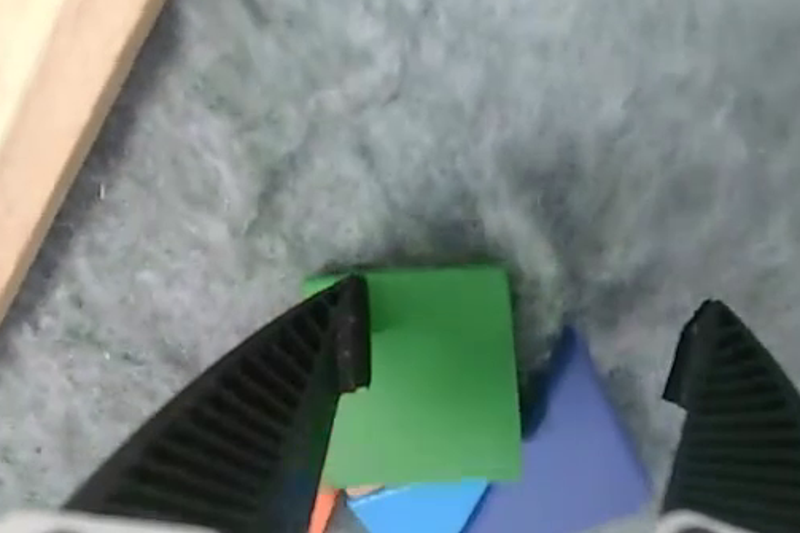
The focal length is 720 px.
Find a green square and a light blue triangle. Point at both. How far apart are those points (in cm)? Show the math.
Green square: at (436, 419), depth ~ 12.5 cm
Light blue triangle: at (415, 522), depth ~ 14.4 cm
Offset across the image ~ 2.7 cm
Depth offset = 14.4 - 12.5 = 1.9 cm
Straight-line distance = sqrt(offset across the image**2 + depth offset**2) = sqrt(2.7**2 + 1.9**2) = 3.3 cm
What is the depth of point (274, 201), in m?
0.122
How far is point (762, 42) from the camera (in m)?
0.110
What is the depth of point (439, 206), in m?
0.122
